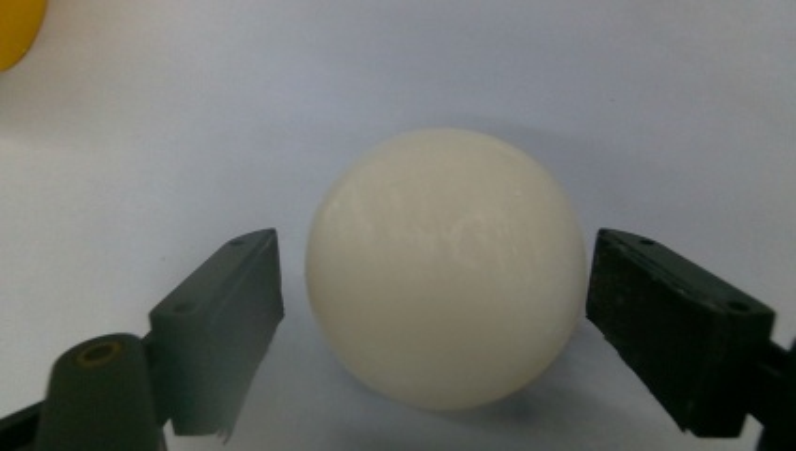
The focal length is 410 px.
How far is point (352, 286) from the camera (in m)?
0.093
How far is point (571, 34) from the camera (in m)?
0.138
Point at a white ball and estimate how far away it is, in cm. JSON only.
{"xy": [445, 258], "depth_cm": 9.0}
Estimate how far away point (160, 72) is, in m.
0.146
